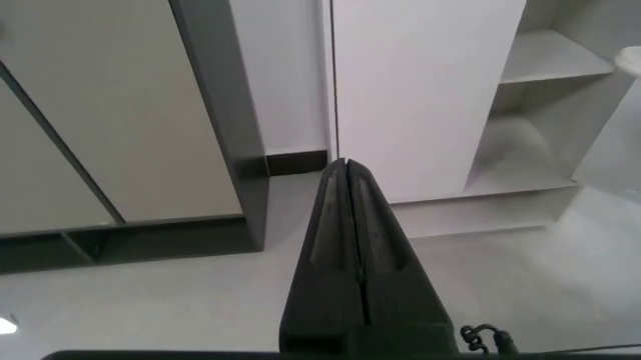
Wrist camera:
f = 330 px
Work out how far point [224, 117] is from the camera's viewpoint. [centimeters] Depth: 52.0 cm.
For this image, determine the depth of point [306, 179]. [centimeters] It's roughly 85.4 cm from the lens.
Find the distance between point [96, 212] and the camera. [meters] The camera is 0.586 m from point [96, 212].
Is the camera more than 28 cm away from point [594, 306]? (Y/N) Y
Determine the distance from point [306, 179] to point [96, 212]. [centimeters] Somewhere around 45.9 cm.
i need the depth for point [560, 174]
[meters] Looks like 0.628 m.
